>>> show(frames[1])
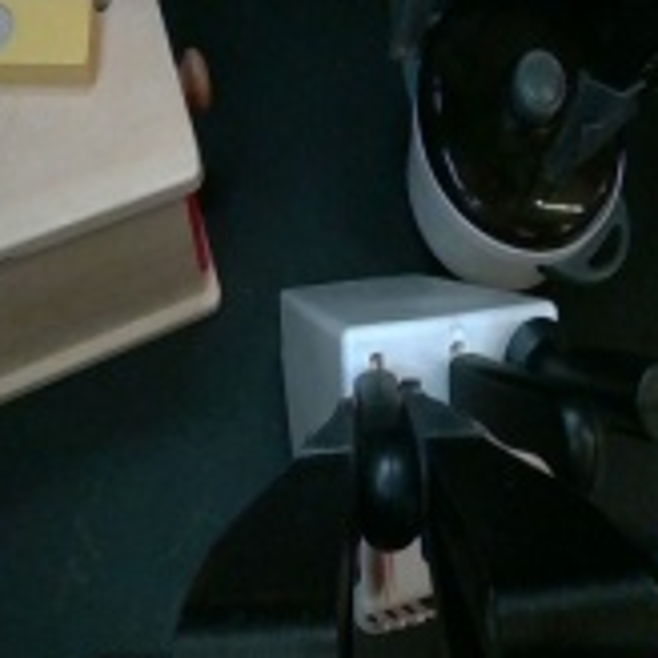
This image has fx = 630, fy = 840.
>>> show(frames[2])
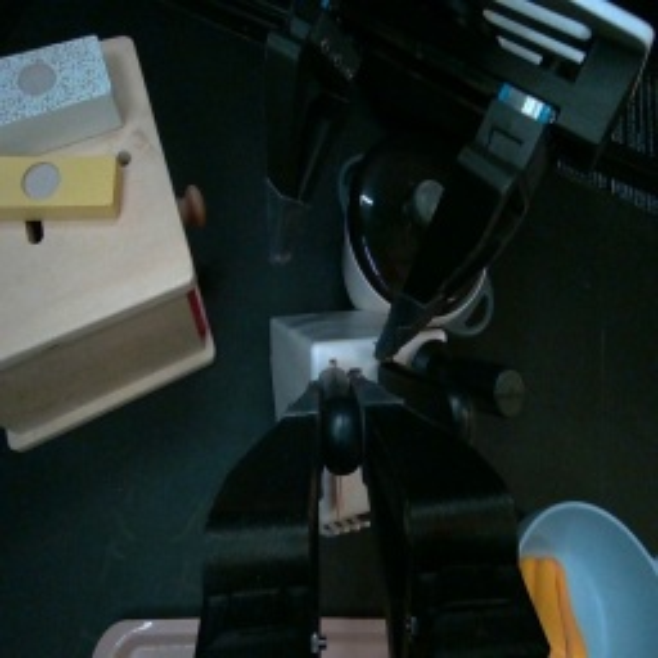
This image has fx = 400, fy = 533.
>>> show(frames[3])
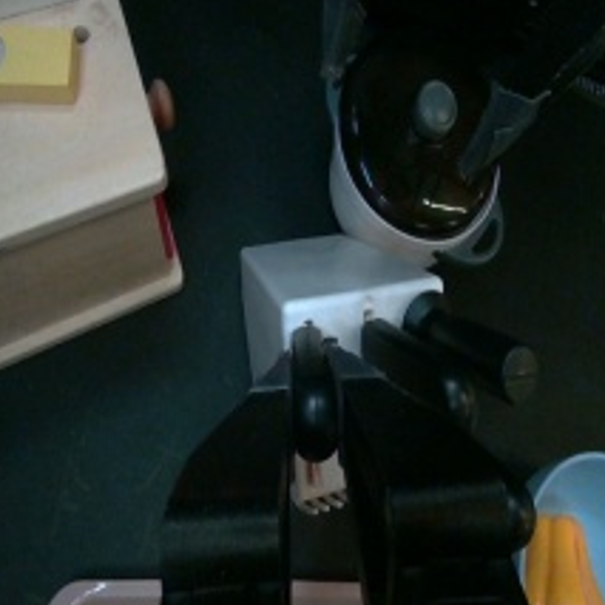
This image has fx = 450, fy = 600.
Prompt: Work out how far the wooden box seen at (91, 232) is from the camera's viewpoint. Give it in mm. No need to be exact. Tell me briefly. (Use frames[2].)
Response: I'd say 227mm.

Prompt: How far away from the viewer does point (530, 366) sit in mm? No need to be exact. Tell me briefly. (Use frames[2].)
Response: About 363mm from the camera.

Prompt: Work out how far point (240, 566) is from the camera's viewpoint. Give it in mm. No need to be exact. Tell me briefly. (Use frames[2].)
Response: 71mm, roughly.

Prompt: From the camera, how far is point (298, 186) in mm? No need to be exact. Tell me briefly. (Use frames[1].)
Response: 377mm, roughly.

